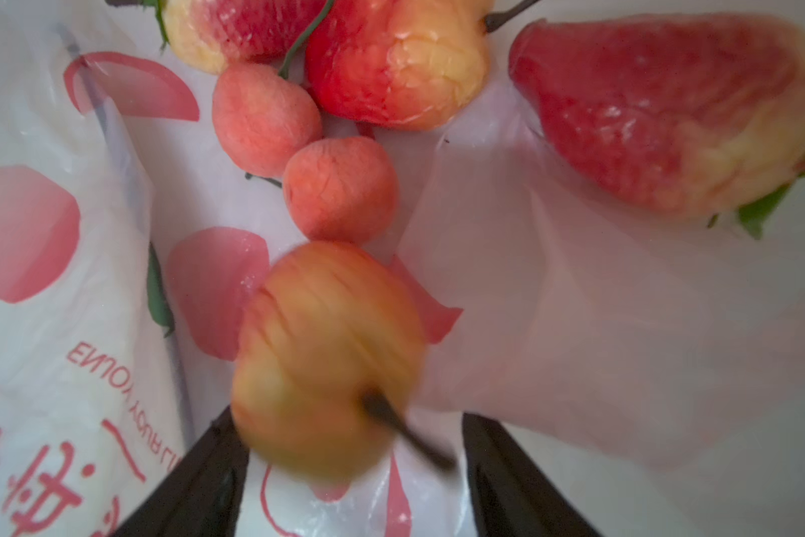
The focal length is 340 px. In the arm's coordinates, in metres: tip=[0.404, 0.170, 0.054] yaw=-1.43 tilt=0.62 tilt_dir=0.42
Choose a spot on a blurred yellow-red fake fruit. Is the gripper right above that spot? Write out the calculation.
Blurred yellow-red fake fruit: pixel (327, 356)
Where the gripper would land: (352, 420)
Gap right in the picture ≈ -0.003 m
Gap up in the picture ≈ 0.020 m
Picture right, in the arm's axes = (cos(yaw), sin(yaw)) = (cos(-1.43), sin(-1.43)) = (0.140, -0.990)
Picture up, in the arm's axes = (-sin(yaw), cos(yaw)) = (0.990, 0.140)
Move = gap right * picture right + gap up * picture up = -0.003 * (0.140, -0.990) + 0.020 * (0.990, 0.140) = (0.019, 0.006) m
New position = tip + move = (0.404, 0.170) + (0.019, 0.006) = (0.423, 0.176) m
Distance to move = sqrt(0.019^2 + 0.006^2) = 0.01992 m
Lined up (within 0.02 m)? 0.01992 < 0.02, so yes
